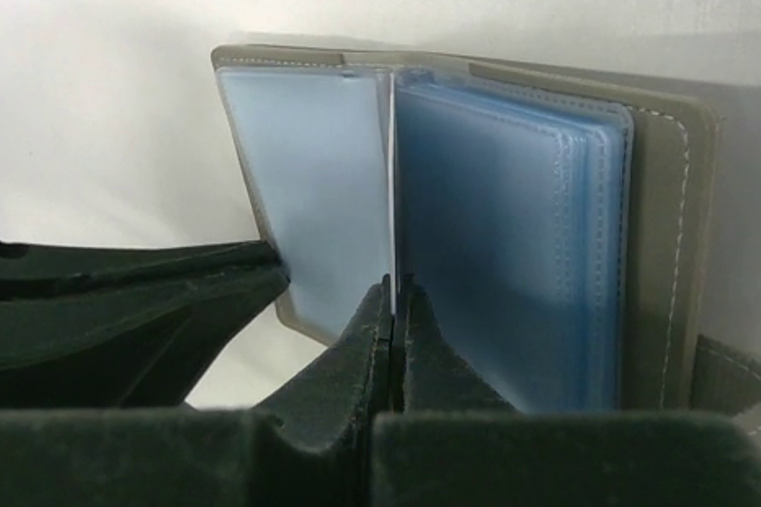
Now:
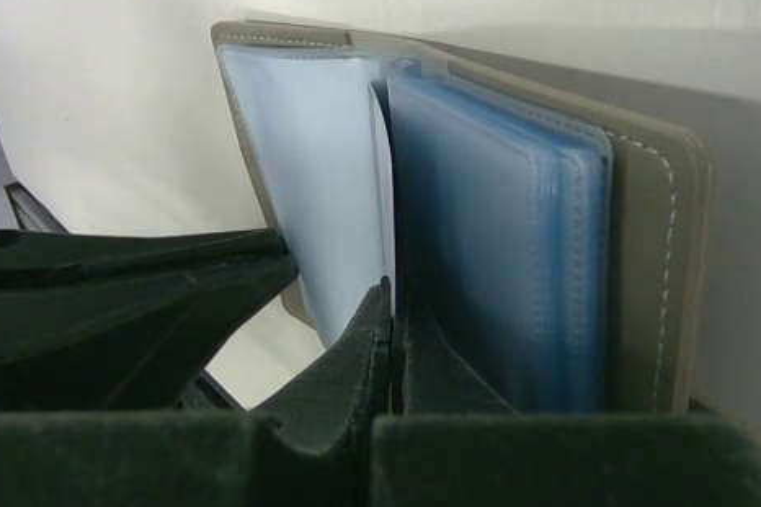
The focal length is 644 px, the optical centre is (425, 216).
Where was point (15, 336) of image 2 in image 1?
[36, 338]
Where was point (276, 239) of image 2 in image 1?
[268, 250]
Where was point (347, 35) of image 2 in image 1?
[341, 56]
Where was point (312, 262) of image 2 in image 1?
[307, 269]
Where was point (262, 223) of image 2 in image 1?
[255, 235]
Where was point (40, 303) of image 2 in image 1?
[56, 309]
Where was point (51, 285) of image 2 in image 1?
[63, 293]
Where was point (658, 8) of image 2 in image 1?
[626, 17]
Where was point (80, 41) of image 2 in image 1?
[52, 74]
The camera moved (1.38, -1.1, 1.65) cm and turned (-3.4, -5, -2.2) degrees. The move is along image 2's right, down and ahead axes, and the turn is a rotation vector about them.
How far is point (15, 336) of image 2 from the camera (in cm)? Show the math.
In image 1: (36, 338)
Lens distortion: small
Corrected for the turn = (36, 338) rotated by (3.4, 5, 2.2) degrees = (109, 281)
Shift in x = 109 - 15 = 94 px
Pixels from centre = 109 - 425 = -316 px
Depth = (focal length · move right - pixels from centre · move ahead) / shift = (644 · 1.38 - (-316) · 1.65) / 94 = (888.72 - (-521.4)) / 94 = 1410.12 / 94 = 15.0 cm
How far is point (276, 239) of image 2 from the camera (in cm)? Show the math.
In image 1: (268, 250)
Lens distortion: small
Corrected for the turn = (268, 250) rotated by (3.4, 5, 2.2) degrees = (326, 207)
Shift in x = 326 - 276 = 50 px
Pixels from centre = 326 - 425 = -99 px
Depth = (focal length · move right - pixels from centre · move ahead) / shift = (644 · 1.38 - (-99) · 1.65) / 50 = (888.72 - (-163.35)) / 50 = 1052.07 / 50 = 21.0 cm
